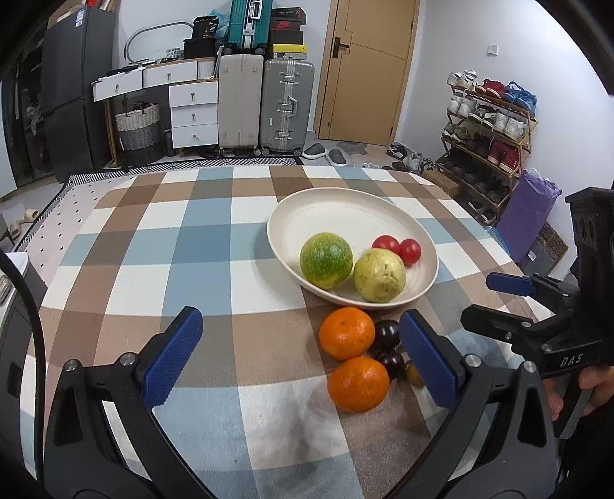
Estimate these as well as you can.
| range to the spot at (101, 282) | 20.8 cm. |
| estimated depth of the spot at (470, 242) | 36.2 cm. |
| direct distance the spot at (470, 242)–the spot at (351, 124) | 233.0 cm. |
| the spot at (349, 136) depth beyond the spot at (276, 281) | 214.7 cm. |
